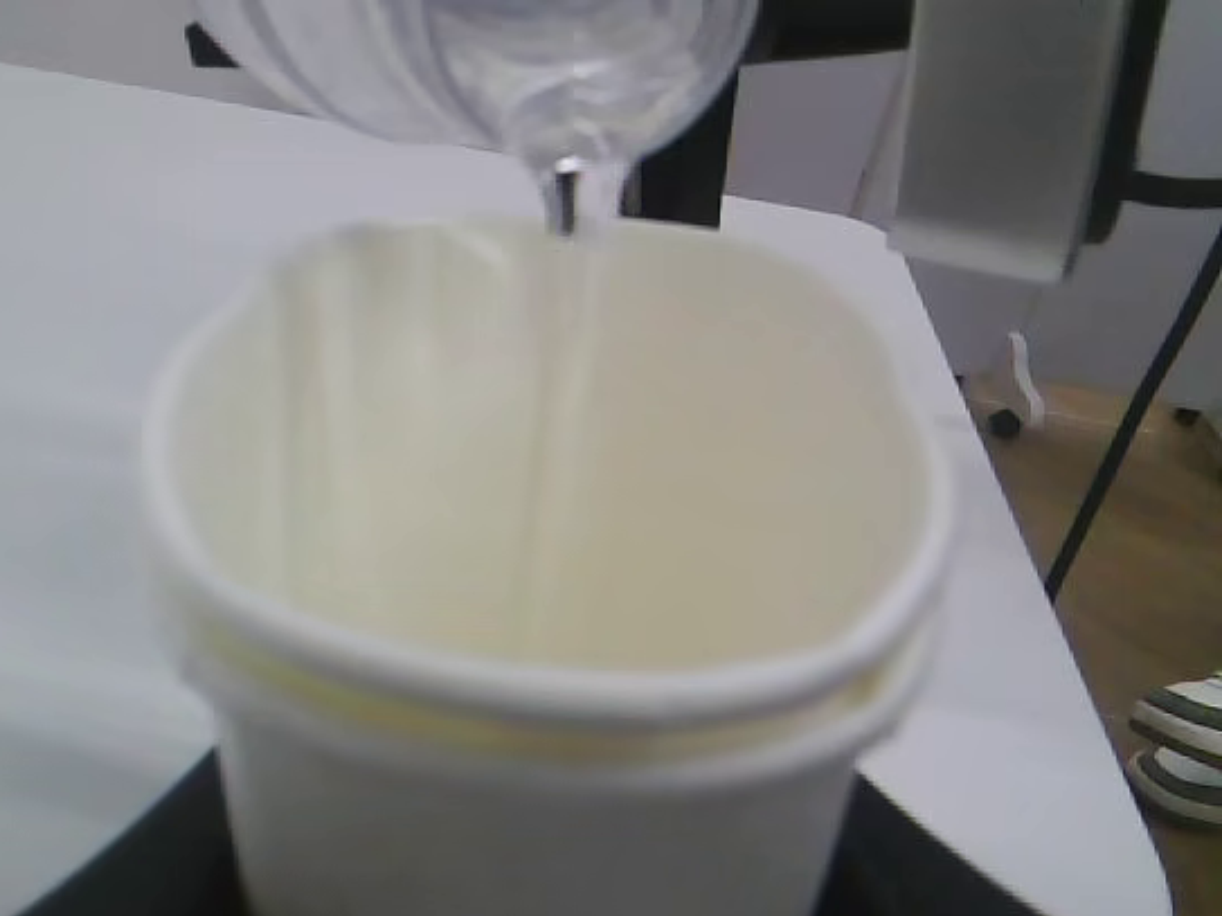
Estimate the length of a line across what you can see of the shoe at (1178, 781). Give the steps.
Actual size ≈ 5.9 cm
Endpoints: (1165, 814), (1187, 760)
Size in the image = sqrt((1187 - 1165)^2 + (814 - 760)^2) = 58 px
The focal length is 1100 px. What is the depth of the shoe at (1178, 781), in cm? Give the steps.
Distance from the camera = focal length * actual size / size in the image = 1100 * 5.9 / 58 = 111.9 cm
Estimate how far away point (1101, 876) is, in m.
0.228
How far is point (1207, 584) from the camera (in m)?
1.387
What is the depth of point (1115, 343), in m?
1.577
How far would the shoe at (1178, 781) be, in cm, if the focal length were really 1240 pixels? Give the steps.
Distance from the camera = focal length * actual size / size in the image = 1240 * 5.9 / 58 = 126.1 cm
